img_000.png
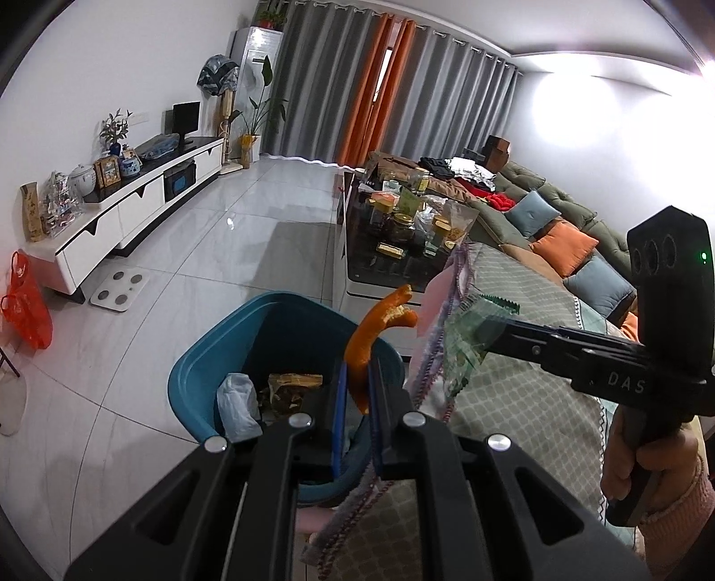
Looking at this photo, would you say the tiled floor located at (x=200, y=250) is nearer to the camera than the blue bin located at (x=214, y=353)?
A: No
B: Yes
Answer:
A
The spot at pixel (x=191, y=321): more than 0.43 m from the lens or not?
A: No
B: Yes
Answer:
B
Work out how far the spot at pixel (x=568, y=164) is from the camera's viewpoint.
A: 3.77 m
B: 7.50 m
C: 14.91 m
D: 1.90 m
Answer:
D
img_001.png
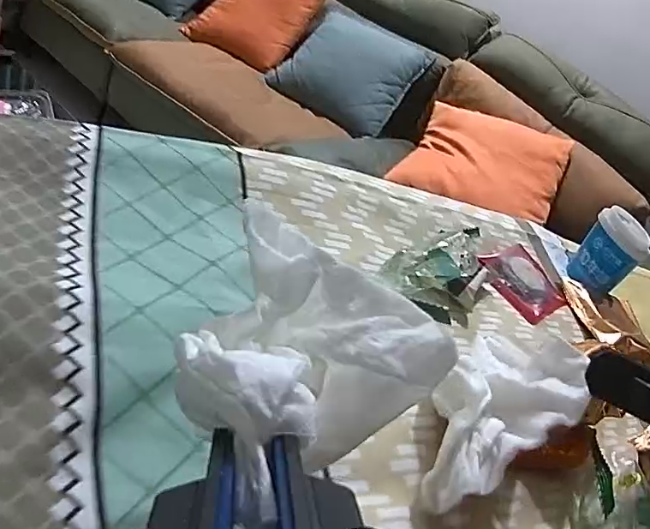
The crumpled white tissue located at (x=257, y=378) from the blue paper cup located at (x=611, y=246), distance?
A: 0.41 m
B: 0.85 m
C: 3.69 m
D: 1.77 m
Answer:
A
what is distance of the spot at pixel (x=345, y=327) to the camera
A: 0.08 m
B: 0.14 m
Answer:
B
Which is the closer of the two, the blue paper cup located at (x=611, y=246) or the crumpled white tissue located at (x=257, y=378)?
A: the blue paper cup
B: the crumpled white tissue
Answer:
B
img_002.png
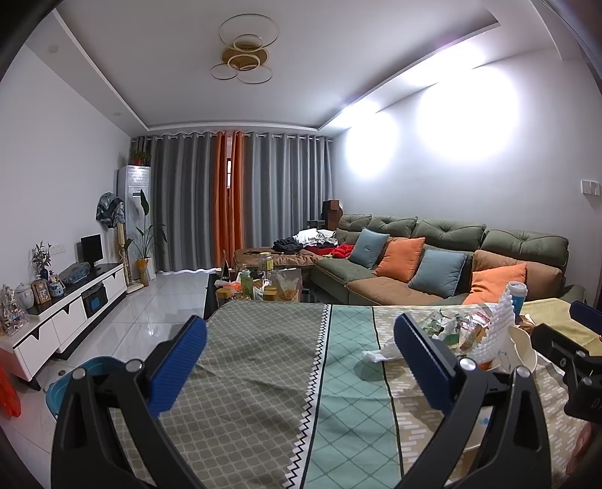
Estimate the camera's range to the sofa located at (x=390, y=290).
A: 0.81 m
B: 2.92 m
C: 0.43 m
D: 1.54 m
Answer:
D
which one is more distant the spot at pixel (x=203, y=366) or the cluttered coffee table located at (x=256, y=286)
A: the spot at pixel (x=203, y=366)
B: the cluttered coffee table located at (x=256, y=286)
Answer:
B
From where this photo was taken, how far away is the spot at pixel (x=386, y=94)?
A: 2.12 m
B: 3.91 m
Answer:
A
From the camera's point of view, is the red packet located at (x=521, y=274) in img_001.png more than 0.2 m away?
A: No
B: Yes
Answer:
B
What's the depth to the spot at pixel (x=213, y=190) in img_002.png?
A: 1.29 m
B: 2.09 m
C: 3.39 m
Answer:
C
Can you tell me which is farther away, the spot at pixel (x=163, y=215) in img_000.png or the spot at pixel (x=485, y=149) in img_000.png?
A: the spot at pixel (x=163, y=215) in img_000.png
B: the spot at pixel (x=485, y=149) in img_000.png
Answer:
B
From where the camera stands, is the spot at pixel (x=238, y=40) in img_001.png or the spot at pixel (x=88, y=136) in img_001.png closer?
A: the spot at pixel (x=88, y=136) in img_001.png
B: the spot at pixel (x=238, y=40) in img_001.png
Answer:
A
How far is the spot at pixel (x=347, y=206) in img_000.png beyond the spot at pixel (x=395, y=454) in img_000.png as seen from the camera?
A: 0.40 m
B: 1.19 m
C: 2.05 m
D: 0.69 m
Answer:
B
